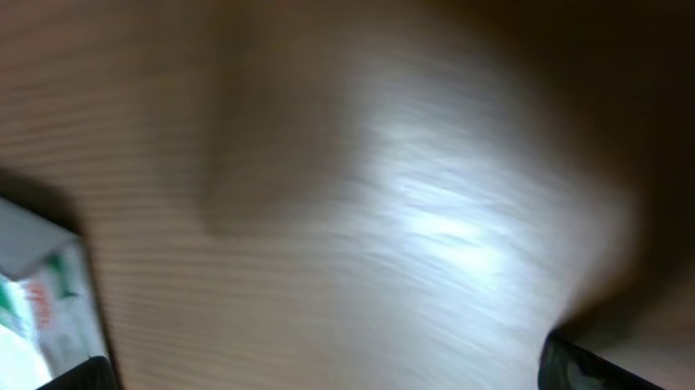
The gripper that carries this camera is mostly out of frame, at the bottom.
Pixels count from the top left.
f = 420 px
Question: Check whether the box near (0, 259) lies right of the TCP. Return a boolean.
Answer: False

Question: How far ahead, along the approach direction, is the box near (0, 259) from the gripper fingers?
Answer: 0.032 m

